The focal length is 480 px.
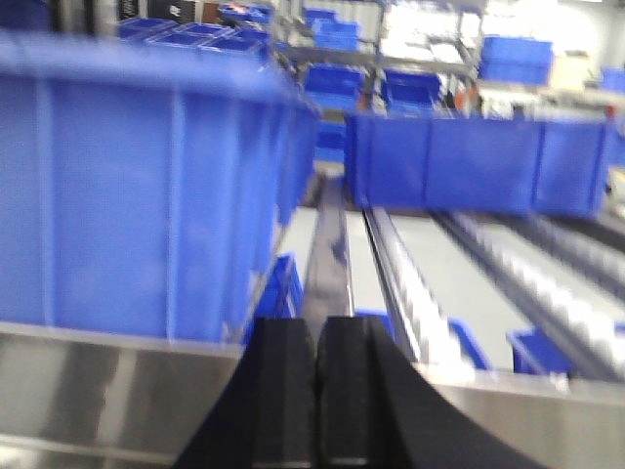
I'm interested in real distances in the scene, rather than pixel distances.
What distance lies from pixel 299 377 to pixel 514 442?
20.8 centimetres

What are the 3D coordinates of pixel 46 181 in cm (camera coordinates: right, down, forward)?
(-13.3, -1.9, 24.2)

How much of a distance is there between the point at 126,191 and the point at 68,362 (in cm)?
10.2

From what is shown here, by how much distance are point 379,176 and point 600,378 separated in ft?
1.701

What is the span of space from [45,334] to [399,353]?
0.761 ft

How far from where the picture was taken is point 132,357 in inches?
10.23

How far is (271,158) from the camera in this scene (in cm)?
31.4

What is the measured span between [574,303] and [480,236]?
0.270 m

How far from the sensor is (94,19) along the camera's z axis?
78.3cm

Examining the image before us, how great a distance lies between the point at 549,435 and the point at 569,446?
12 mm

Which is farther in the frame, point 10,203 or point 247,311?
point 247,311

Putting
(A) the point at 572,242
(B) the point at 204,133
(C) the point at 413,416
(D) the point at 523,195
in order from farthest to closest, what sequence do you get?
(D) the point at 523,195 → (A) the point at 572,242 → (B) the point at 204,133 → (C) the point at 413,416

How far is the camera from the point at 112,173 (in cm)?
24.1

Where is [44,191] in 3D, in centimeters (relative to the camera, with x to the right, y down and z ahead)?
(-13.4, -1.4, 24.4)

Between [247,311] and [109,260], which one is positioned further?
[247,311]

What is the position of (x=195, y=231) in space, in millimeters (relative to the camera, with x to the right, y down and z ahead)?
(-60, 6, 248)

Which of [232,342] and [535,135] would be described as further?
[535,135]

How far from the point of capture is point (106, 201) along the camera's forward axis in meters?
0.245

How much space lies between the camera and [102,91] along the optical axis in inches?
9.04

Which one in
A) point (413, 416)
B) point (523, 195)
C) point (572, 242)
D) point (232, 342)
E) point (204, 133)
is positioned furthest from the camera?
point (523, 195)

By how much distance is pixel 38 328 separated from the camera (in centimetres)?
26.4

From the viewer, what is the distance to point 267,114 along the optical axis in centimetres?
25.7

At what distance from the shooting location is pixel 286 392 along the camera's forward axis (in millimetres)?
83
